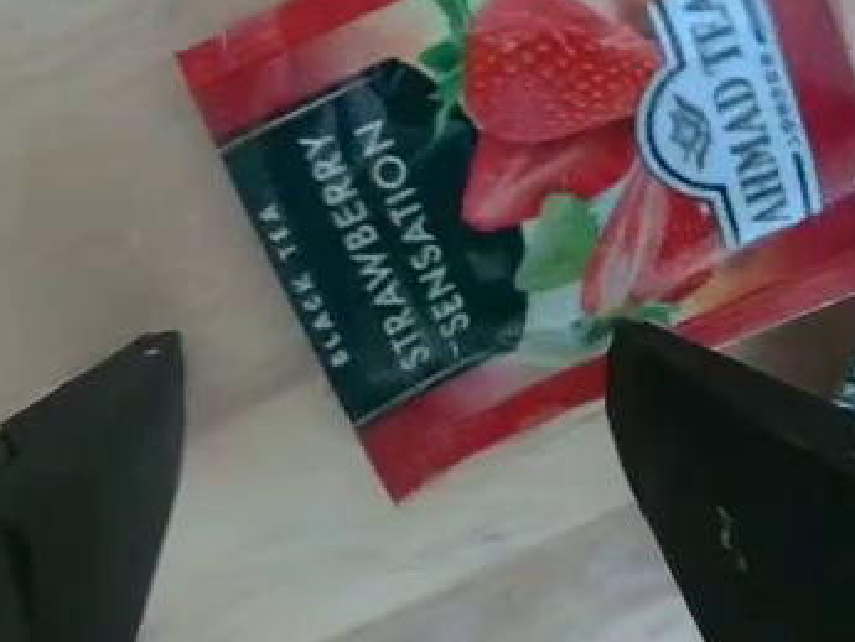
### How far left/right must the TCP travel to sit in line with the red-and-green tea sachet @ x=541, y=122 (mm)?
right 18

